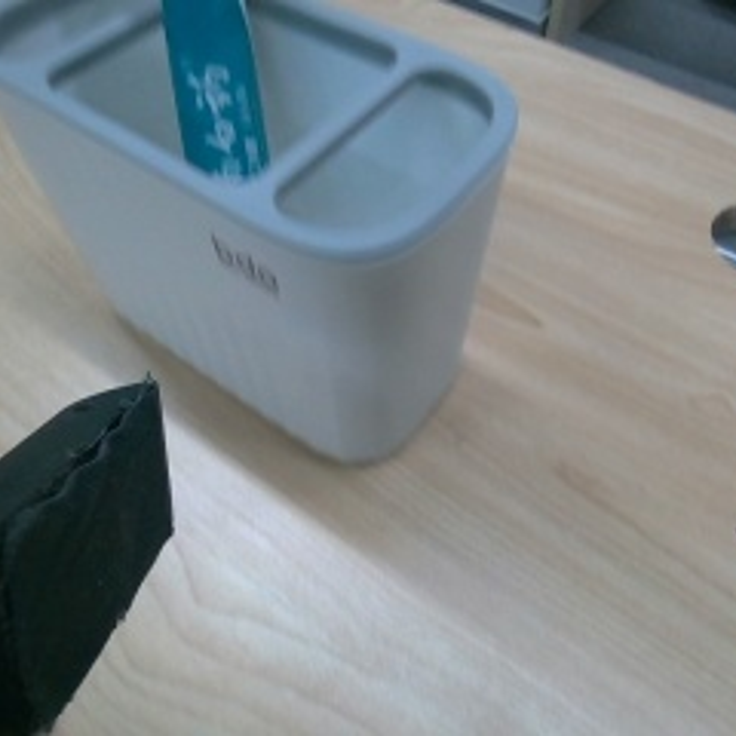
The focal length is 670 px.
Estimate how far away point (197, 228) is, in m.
0.161
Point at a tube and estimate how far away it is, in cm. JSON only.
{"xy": [216, 93], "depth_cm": 18.5}
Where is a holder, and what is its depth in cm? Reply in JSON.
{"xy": [259, 292], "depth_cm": 16.9}
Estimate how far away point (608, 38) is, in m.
1.455
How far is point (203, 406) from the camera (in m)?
0.246
